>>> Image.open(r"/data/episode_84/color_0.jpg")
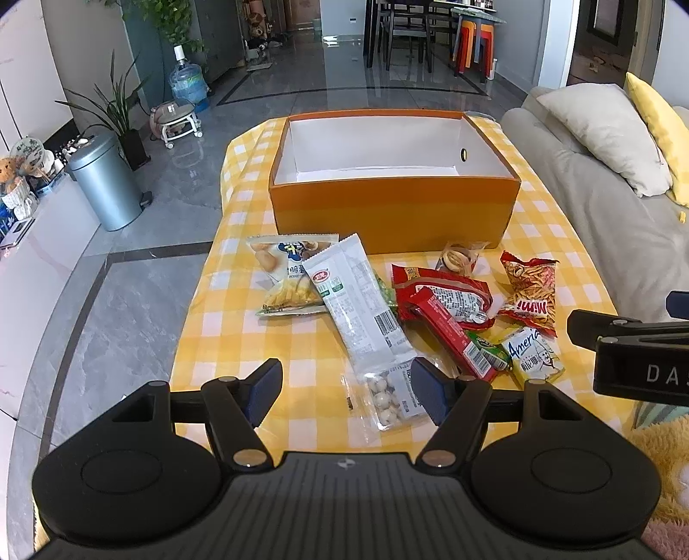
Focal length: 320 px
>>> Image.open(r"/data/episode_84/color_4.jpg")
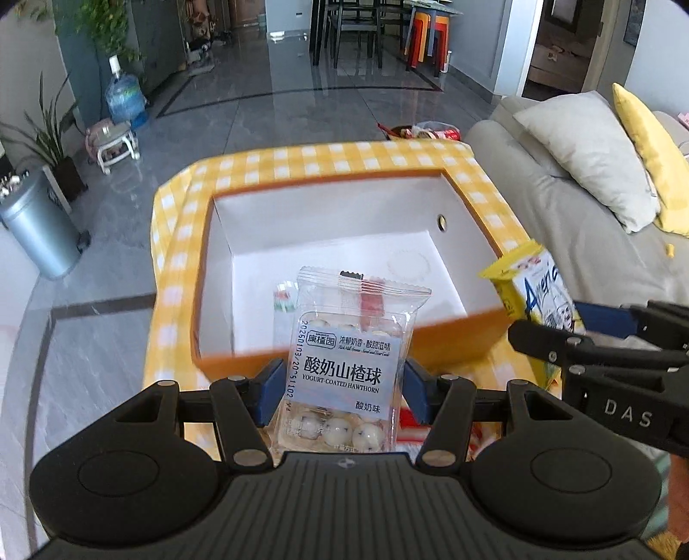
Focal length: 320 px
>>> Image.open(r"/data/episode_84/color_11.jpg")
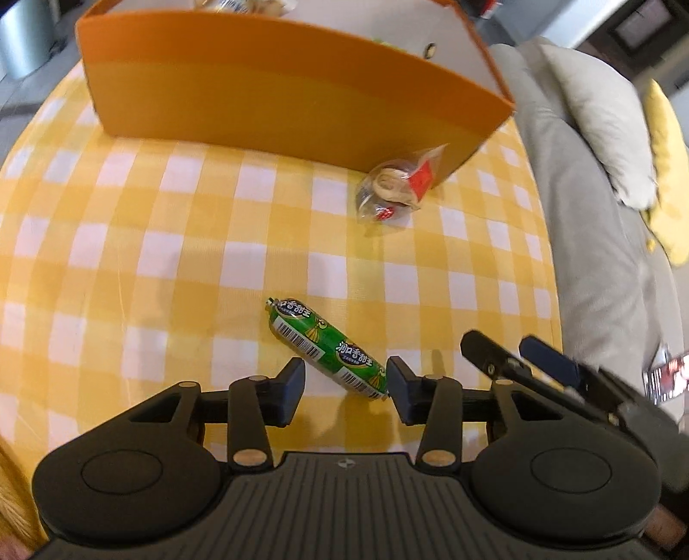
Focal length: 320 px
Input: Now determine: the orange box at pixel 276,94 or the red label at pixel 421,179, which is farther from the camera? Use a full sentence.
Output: Between the red label at pixel 421,179 and the orange box at pixel 276,94, the one that lies farther from the camera is the red label.
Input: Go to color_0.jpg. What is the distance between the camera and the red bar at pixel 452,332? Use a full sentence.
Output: The z-distance from the camera to the red bar at pixel 452,332 is 29.5 centimetres.
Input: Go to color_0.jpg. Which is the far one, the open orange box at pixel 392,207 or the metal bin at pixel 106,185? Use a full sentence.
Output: When the open orange box at pixel 392,207 and the metal bin at pixel 106,185 are compared by camera distance, the farther is the metal bin.
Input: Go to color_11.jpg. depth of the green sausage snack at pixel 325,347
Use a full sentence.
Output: The camera is separated from the green sausage snack at pixel 325,347 by 18.3 centimetres.
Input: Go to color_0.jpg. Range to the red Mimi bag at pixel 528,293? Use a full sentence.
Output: As far as I can tell, the red Mimi bag at pixel 528,293 is 31.6 centimetres from the camera.
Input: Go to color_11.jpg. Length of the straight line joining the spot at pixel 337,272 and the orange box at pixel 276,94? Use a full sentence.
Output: Taking depth into account, the spot at pixel 337,272 and the orange box at pixel 276,94 are 12.7 centimetres apart.
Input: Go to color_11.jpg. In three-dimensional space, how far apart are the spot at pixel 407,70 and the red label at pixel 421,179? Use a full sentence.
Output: A straight line from the spot at pixel 407,70 to the red label at pixel 421,179 would be 7.7 centimetres long.
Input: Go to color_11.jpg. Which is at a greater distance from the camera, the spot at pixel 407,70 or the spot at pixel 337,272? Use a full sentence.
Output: Ranking the spot at pixel 407,70 and the spot at pixel 337,272 by depth, the farther comes out as the spot at pixel 337,272.
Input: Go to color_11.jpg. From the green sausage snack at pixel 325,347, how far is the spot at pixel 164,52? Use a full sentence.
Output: Measured point to point, the green sausage snack at pixel 325,347 and the spot at pixel 164,52 are 20.4 centimetres apart.
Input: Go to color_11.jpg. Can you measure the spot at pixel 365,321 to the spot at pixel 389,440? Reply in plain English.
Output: Straight-line distance, the spot at pixel 365,321 to the spot at pixel 389,440: 8.4 centimetres.
